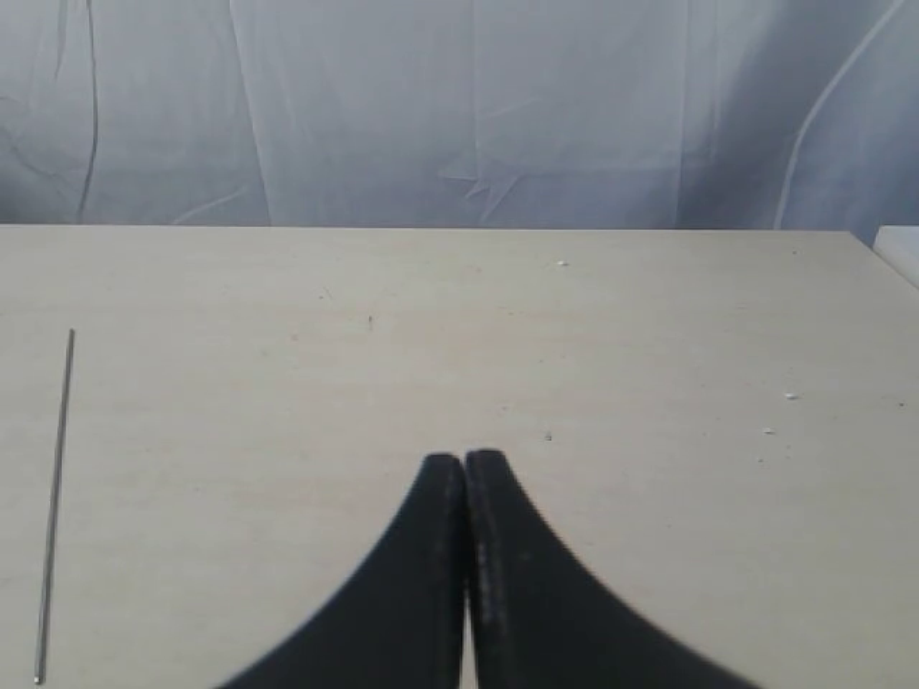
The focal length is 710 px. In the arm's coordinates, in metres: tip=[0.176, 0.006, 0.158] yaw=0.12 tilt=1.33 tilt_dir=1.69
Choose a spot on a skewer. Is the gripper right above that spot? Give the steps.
Skewer: pixel (53, 503)
Going straight down, the gripper lands: below the picture
Error right in the picture ≈ -0.212 m
Error up in the picture ≈ 0.188 m
Picture right, in the arm's axes = (cos(yaw), sin(yaw)) = (cos(0.12), sin(0.12)) = (0.993, 0.120)
Picture up, in the arm's axes = (-sin(yaw), cos(yaw)) = (-0.120, 0.993)
Move = error right × picture right + error up × picture up = -0.212 × (0.993, 0.120) + 0.188 × (-0.120, 0.993) = (-0.233, 0.161) m
New position = tip + move = (0.176, 0.006) + (-0.233, 0.161) = (-0.057, 0.167) m
Length of the move = √((-0.233)² + 0.161²) = 0.283 m
Lined up (within 0.02 m)? 0.283 ≥ 0.02, so no
